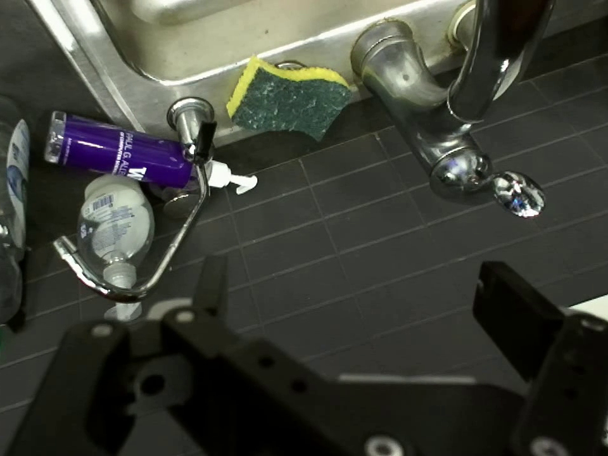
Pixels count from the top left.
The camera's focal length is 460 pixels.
Along the viewing direction, how far away is the surface at (124,80)? (in cm) Leave out the unit.
40.9
How far into the scene is the surface at (493,133), counting from the camera? (in cm) Leave out the unit.
57.6
Distance of the surface at (493,133) relative to the surface at (124,80)? (in cm) Leave out the unit.
42.3
Which one is more in the foreground, the surface at (52,37) or the surface at (190,321)?
surface at (190,321)
Distance, the surface at (256,90) to the surface at (52,37)? (in cm) Leave out the unit.
17.4
